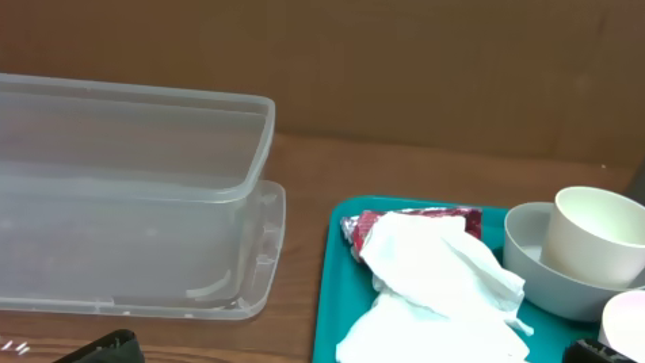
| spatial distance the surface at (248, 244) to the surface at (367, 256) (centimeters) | 9.3 |
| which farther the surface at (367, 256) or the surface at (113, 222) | surface at (367, 256) |
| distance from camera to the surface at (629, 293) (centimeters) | 28.6 |
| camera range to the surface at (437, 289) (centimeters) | 31.5 |
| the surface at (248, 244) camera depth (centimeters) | 32.9 |
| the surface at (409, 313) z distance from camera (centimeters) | 30.5 |
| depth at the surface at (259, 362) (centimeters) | 28.6 |
